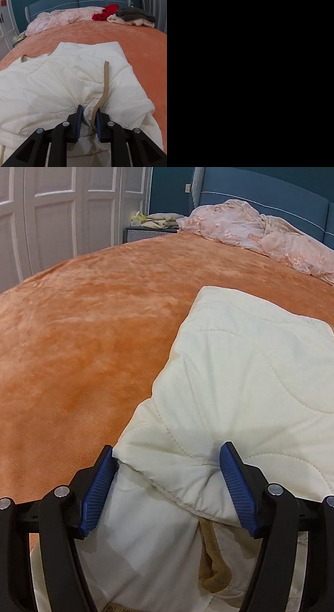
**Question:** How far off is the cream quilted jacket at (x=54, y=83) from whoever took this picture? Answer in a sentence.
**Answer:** The camera sees the cream quilted jacket at (x=54, y=83) at a depth of 12.7 cm.

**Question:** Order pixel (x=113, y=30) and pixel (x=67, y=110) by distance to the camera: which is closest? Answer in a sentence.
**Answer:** Of pixel (x=113, y=30) and pixel (x=67, y=110), the lower depth value goes to pixel (x=67, y=110).

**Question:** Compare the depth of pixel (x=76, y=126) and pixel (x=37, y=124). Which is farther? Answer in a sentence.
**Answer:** Of the pair pixel (x=76, y=126) and pixel (x=37, y=124), the one farther out is pixel (x=37, y=124).

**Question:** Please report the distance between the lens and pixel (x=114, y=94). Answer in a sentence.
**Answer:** Pixel (x=114, y=94) has a depth from the camera of 11.0 cm.

